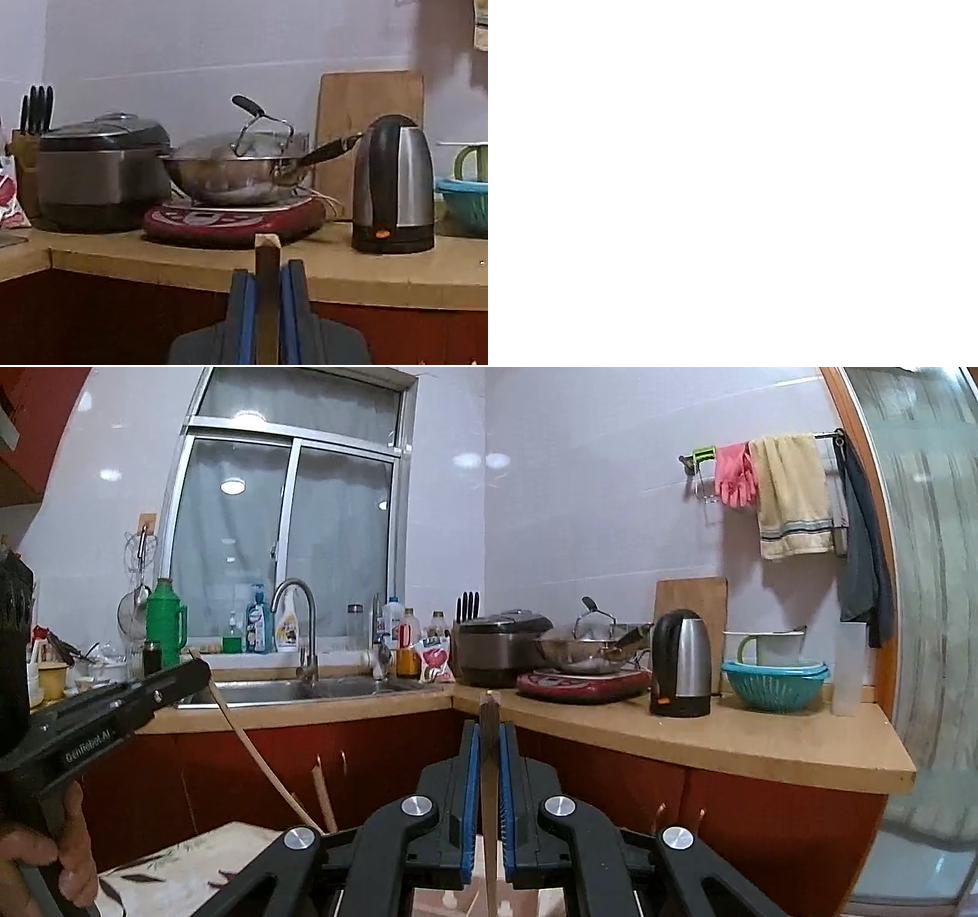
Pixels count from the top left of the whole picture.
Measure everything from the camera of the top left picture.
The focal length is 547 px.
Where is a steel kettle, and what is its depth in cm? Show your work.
Position in the image: (392, 185)
Edge pixels: (353, 184), (433, 184)
Size in pixels = 433 - 353 = 80 px
Physical size: about 14.3 cm
Distance = focal length * physical size / size in pixels = 547 * 14.3 / 80 = 97.8 cm
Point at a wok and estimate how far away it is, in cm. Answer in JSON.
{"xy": [241, 172], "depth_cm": 105.4}
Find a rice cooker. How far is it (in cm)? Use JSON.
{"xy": [99, 176], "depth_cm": 110.7}
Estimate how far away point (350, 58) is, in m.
1.35
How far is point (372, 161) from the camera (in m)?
0.90
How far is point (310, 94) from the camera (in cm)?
138.7
